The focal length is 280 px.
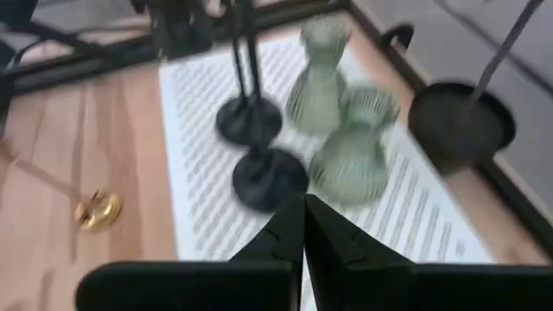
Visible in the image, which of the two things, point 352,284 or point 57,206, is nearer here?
point 352,284

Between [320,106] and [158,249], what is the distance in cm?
29.4

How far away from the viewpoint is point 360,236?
0.069 meters

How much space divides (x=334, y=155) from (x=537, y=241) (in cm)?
33.2

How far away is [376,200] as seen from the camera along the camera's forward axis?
0.235m

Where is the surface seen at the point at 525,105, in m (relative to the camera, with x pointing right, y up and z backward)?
(1.370, 0.285, -1.542)

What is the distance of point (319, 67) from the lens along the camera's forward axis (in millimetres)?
233

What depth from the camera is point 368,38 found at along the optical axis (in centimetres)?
57.4

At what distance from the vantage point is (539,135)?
56.65 inches

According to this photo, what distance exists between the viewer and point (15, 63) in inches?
23.24

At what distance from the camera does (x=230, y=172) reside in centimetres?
25.8

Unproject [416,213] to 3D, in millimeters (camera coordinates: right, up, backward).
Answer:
(113, -46, -228)

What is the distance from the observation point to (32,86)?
0.556m

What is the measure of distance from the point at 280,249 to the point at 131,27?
0.748m

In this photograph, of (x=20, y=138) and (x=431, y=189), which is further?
(x=20, y=138)

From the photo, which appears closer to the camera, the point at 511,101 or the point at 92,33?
the point at 92,33

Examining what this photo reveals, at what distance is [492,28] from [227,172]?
245.9 cm
